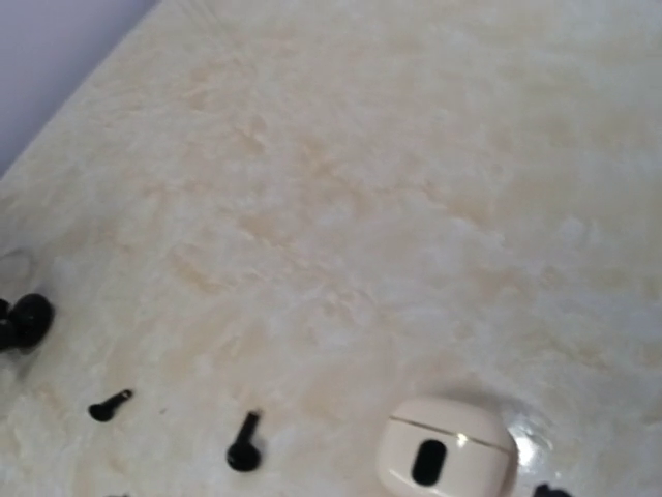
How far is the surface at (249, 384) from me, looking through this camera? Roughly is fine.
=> About 29 cm
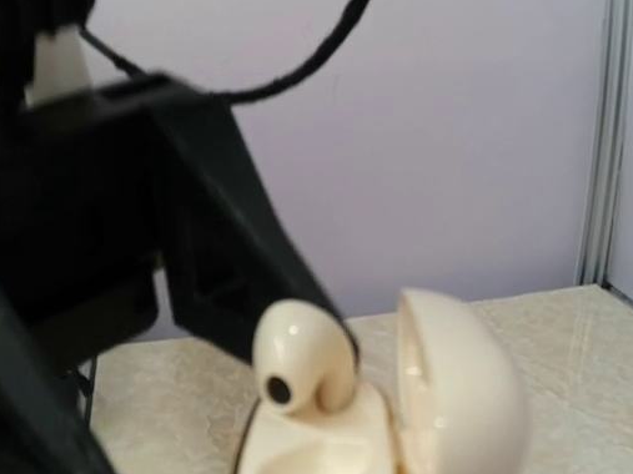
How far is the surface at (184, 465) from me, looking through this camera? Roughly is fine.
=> About 55 cm
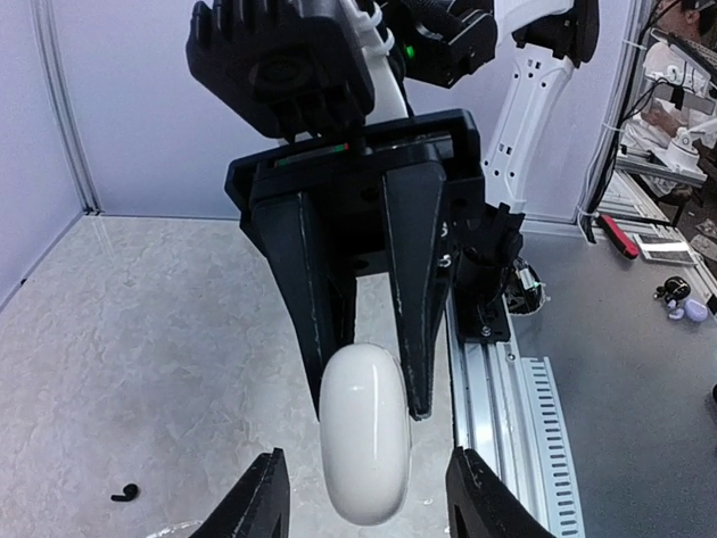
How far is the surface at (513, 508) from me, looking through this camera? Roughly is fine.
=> About 6 cm
